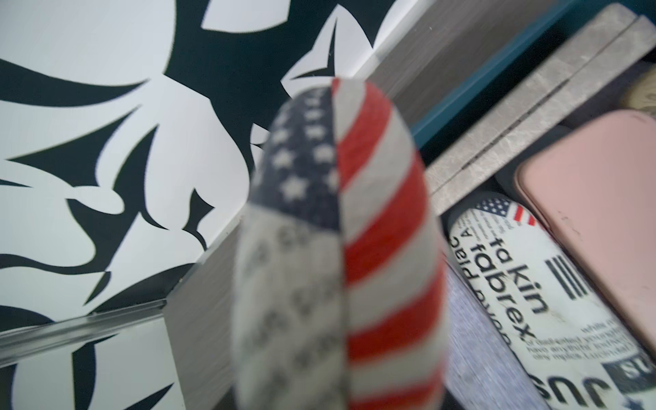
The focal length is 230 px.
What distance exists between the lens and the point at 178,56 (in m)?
0.213

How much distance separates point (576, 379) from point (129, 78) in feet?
1.269

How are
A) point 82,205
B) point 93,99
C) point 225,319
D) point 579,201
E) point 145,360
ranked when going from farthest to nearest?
point 145,360
point 225,319
point 82,205
point 93,99
point 579,201

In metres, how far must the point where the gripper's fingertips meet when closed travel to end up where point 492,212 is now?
0.133

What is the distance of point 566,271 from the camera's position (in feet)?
0.448

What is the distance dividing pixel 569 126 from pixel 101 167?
1.376ft

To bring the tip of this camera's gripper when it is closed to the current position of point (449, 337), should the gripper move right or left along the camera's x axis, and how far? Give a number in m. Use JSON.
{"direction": "right", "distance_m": 0.073}

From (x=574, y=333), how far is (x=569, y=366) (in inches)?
0.72

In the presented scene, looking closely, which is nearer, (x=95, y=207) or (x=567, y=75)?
(x=567, y=75)

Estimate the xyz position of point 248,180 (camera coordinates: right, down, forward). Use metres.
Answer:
(-0.139, -0.026, 0.373)

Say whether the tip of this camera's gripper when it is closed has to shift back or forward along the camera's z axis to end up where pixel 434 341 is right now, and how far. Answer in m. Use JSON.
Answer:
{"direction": "back", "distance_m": 0.018}

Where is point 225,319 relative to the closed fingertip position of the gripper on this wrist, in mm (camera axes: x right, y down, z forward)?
(-182, 141, 288)

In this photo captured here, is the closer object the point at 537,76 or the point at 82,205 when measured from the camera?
the point at 537,76

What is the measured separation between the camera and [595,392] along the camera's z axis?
0.127m

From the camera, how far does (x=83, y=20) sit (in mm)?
169

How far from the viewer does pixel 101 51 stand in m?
0.185

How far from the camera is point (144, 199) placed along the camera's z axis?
0.303m

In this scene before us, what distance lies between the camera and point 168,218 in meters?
0.347

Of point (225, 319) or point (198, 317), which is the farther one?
point (198, 317)

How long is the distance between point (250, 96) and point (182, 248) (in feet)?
0.968

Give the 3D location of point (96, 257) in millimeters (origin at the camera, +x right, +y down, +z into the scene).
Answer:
(-345, 82, 331)

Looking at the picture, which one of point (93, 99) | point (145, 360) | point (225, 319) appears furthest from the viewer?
point (145, 360)

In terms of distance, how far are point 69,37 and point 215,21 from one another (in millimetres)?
105

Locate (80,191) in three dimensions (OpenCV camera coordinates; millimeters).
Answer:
(-282, -6, 254)

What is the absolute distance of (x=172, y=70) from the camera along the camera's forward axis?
0.218 meters

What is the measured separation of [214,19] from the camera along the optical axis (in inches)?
8.14

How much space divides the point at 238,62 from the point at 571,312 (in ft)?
1.080
